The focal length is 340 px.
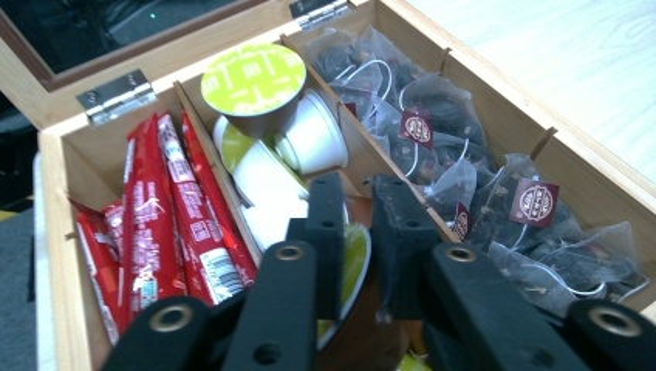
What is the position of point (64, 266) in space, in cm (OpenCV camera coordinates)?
(-11.1, 3.4, 14.1)

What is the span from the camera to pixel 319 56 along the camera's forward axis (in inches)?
8.16

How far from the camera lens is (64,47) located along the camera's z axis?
1272 millimetres

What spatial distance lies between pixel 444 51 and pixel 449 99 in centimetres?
3.0

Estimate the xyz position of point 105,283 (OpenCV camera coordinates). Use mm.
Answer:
(-88, 39, 133)

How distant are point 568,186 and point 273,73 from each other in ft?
0.488

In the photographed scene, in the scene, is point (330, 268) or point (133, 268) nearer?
point (330, 268)

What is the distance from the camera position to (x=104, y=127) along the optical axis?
191mm

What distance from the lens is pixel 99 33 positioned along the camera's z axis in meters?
1.288

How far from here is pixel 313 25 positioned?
0.698ft

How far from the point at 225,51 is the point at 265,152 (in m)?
0.071

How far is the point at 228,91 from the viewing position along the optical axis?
163 millimetres

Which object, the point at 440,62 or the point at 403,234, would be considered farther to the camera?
the point at 440,62

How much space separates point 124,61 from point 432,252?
0.200 metres

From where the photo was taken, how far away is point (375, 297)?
88 mm

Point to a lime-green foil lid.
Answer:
[353, 258]

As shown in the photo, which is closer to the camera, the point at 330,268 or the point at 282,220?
the point at 330,268

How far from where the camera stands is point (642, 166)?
0.216 metres
